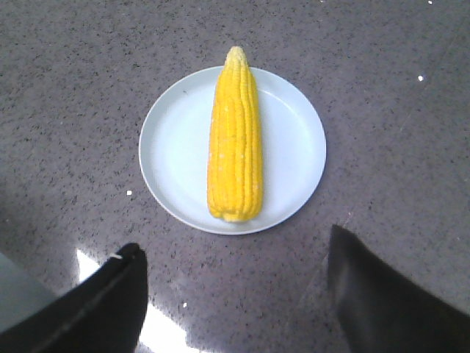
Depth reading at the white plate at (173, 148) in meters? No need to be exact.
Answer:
0.37
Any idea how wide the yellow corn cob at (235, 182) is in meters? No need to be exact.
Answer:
0.05
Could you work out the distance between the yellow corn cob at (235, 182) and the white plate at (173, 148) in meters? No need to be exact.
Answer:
0.09
